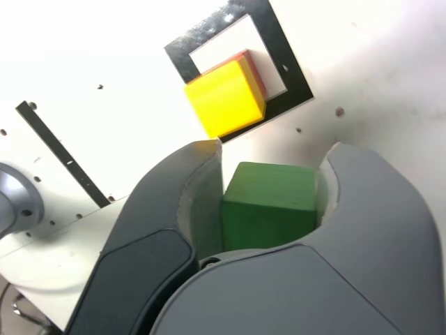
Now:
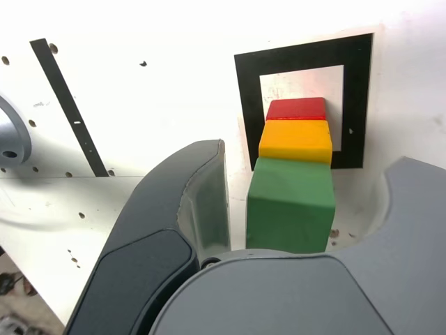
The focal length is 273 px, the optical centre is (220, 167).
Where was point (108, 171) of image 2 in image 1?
[108, 198]
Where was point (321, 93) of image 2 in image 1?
[243, 46]
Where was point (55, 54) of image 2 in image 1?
[35, 110]
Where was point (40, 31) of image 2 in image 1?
[17, 94]
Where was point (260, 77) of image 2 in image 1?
[190, 54]
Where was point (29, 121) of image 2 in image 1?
[34, 178]
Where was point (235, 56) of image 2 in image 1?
[165, 47]
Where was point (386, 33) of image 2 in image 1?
out of view
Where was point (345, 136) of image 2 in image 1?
[283, 74]
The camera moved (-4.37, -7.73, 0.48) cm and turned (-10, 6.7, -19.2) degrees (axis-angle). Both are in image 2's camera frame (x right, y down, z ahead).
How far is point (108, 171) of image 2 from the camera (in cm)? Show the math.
In image 1: (108, 198)
Lens distortion: small
Without the rotation = (108, 198) rotated by (10, -6.7, 19.2) degrees = (72, 105)
Disparity in y = 105 - 171 = -66 px
Pixels from centre = 105 - 167 = -62 px
Depth = (focal length * move down - pixels from centre * move ahead) / disparity = (273 * (-7.73) - (-62) * 0.48) / (-66) = (-2110.29 - (-29.76)) / (-66) = -2080.53 / (-66) = 31.5 cm
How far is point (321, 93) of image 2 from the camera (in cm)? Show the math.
In image 1: (243, 46)
Lens distortion: small
Without the rotation = (243, 46) rotated by (10, -6.7, 19.2) degrees = (262, -3)
Disparity in y = -3 - 93 = -96 px
Pixels from centre = -3 - 167 = -170 px
Depth = (focal length * move down - pixels from centre * move ahead) / disparity = (273 * (-7.73) - (-170) * 0.48) / (-96) = (-2110.29 - (-81.6)) / (-96) = -2028.69 / (-96) = 21.1 cm
